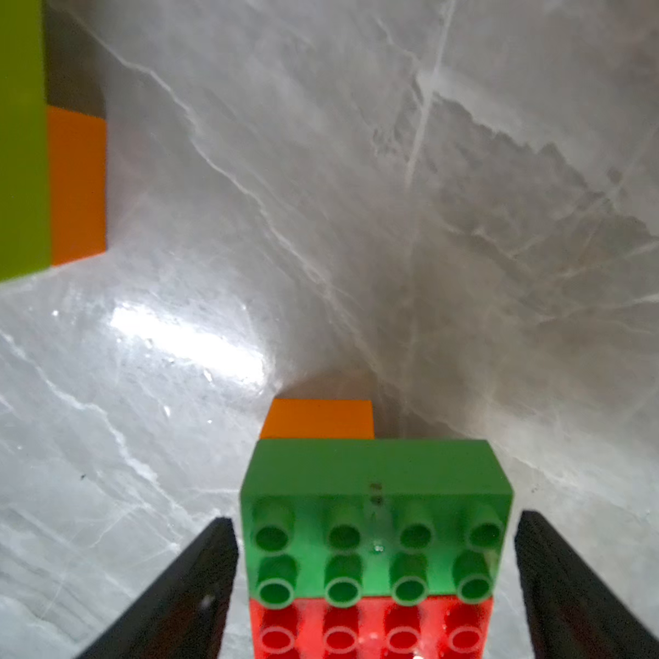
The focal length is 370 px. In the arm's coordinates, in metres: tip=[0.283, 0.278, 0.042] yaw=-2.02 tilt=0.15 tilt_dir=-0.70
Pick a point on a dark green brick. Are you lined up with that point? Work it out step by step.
Dark green brick: pixel (374, 485)
Where the gripper would land: (368, 539)
Gap right in the picture ~ 0.001 m
Gap up in the picture ~ 0.019 m
Picture right, in the arm's axes = (cos(yaw), sin(yaw)) = (cos(-2.02), sin(-2.02)) = (-0.434, -0.901)
Picture up, in the arm's axes = (-sin(yaw), cos(yaw)) = (0.901, -0.434)
Move = gap right * picture right + gap up * picture up = 0.001 * (-0.434, -0.901) + 0.019 * (0.901, -0.434) = (0.017, -0.009) m
Goal = tip + move = (0.283, 0.278) + (0.017, -0.009) = (0.300, 0.269) m
Length of the move = sqrt(0.017**2 + (-0.009)**2) = 0.019 m
Lined up (within 0.02 m)? 0.019 < 0.02, so yes
